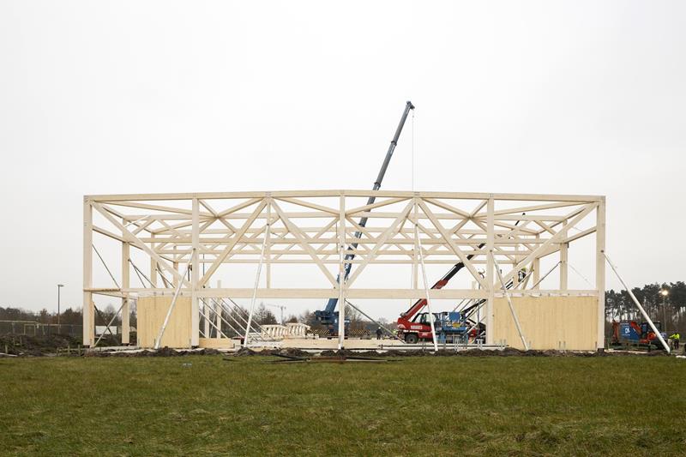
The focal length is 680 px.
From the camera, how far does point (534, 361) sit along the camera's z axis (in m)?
22.5

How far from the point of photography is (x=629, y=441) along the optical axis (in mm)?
9656

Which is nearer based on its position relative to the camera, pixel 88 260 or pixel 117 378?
pixel 117 378

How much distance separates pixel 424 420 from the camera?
11422mm

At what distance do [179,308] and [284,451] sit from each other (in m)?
22.6

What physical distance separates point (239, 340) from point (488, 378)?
18076mm

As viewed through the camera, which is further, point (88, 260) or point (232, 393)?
point (88, 260)

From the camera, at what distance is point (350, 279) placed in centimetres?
3047

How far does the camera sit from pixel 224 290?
31375 mm

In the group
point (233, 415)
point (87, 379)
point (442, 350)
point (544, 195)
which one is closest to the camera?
point (233, 415)

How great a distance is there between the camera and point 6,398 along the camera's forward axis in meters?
14.3

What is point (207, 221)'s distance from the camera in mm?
34406

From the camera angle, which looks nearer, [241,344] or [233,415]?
[233,415]

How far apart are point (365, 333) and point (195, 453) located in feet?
136

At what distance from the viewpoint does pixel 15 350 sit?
103 feet

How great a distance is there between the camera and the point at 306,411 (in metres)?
12.4

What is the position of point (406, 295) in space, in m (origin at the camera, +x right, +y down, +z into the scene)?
(2.85, 3.02, 30.62)

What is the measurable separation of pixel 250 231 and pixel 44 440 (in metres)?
25.7

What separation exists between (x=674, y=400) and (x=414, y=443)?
5811 millimetres

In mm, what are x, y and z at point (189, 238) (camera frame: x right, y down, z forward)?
(-7985, 537, 35375)

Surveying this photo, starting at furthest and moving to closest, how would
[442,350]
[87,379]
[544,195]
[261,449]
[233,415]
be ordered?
[544,195], [442,350], [87,379], [233,415], [261,449]

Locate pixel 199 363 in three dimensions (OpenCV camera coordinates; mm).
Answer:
(-4624, 4361, 21828)

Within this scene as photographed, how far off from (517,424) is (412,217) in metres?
21.6
